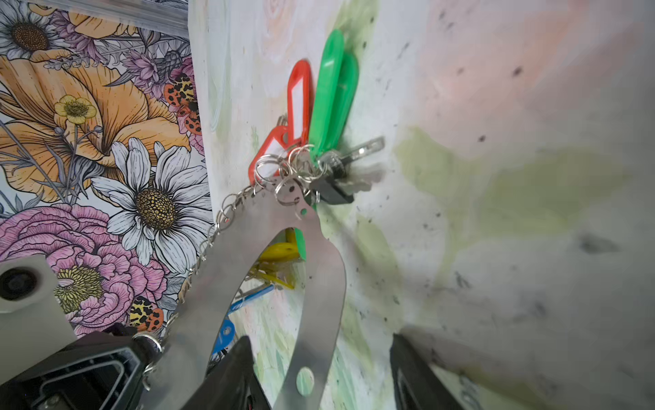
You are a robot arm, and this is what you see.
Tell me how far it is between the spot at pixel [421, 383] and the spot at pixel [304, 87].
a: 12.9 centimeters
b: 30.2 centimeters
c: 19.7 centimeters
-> a
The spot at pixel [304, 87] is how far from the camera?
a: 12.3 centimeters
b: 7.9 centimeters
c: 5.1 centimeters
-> a
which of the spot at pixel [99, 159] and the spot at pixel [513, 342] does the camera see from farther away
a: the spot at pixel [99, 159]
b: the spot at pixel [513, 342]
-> a
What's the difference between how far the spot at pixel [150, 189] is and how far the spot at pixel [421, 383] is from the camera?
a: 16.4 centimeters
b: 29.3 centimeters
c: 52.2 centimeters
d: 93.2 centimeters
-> c
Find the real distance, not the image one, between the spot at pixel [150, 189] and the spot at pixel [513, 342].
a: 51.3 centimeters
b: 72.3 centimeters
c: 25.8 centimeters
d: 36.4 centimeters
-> b
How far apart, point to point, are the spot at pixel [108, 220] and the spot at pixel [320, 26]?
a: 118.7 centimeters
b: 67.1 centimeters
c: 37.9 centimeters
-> b
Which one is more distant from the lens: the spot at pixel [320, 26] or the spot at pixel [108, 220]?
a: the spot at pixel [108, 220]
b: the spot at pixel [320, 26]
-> a
